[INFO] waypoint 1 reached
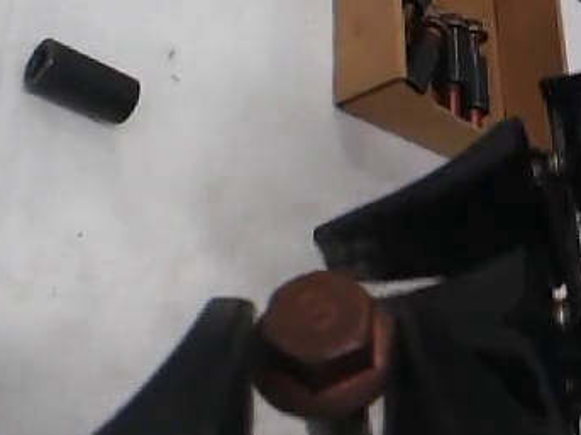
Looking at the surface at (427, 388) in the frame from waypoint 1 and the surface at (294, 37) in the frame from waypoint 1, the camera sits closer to the surface at (427, 388) in the frame from waypoint 1.
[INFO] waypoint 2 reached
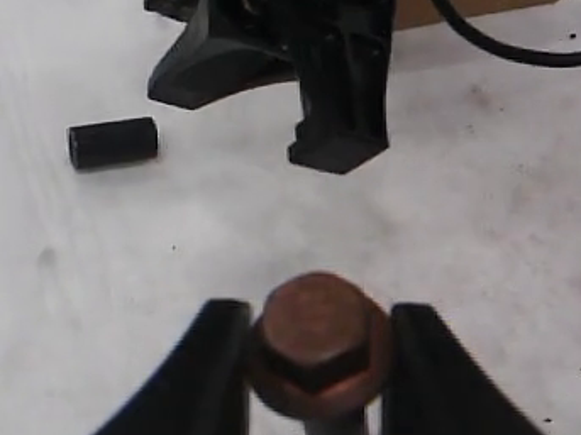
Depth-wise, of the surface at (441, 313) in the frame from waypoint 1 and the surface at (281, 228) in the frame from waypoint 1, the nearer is the surface at (441, 313) in the frame from waypoint 1.
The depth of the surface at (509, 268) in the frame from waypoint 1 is nineteen centimetres.
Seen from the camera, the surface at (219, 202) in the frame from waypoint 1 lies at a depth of thirty-two centimetres.
